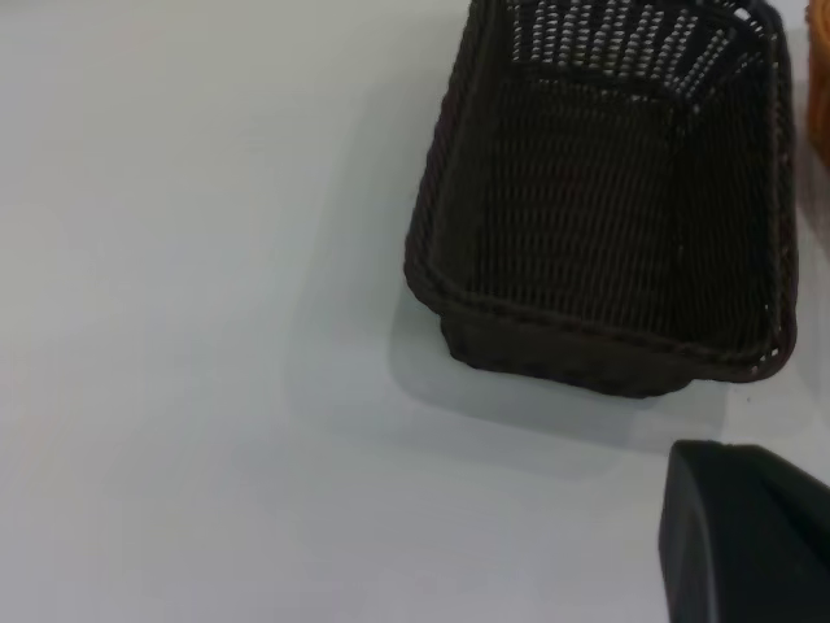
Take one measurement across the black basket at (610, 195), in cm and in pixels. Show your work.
Physical size ≈ 22.2 cm
Edges: (416, 198), (794, 198)
Apparent size = 794 - 416 = 378 px
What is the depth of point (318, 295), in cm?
53.7
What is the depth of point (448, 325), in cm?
48.2
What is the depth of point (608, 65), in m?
0.614
